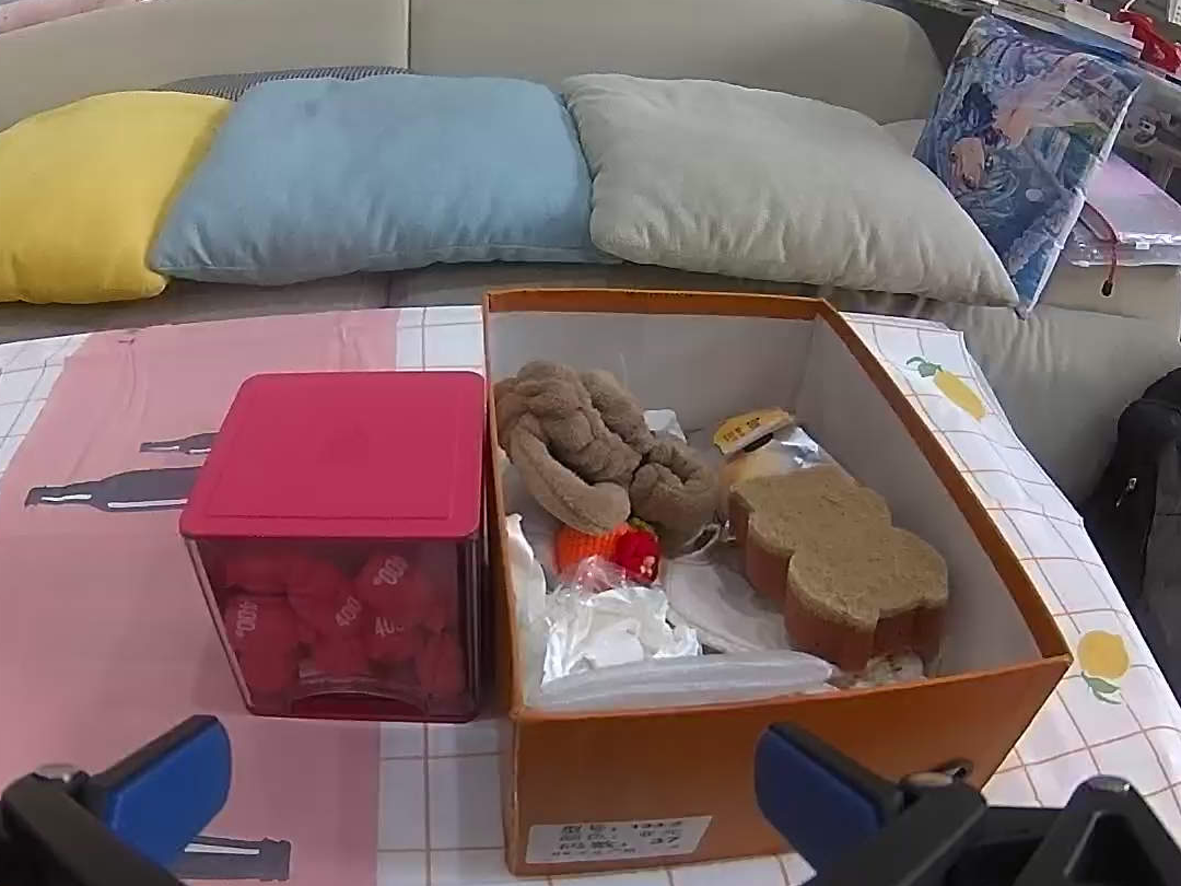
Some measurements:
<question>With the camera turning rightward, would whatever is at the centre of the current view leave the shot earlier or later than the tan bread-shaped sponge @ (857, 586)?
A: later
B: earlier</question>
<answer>B</answer>
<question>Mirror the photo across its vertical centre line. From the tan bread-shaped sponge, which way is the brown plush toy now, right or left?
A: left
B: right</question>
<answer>B</answer>
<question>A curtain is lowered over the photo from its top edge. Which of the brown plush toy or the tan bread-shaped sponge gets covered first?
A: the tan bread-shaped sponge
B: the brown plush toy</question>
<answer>B</answer>
